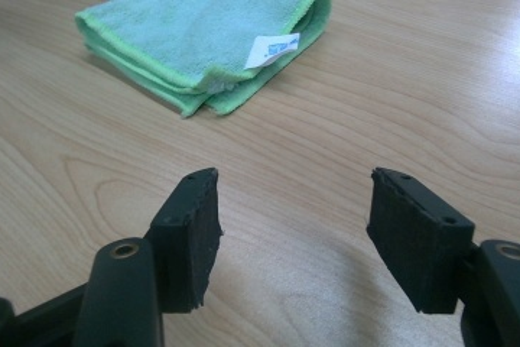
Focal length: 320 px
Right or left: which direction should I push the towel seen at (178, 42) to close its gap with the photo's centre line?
right

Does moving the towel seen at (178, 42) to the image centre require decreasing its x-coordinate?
no

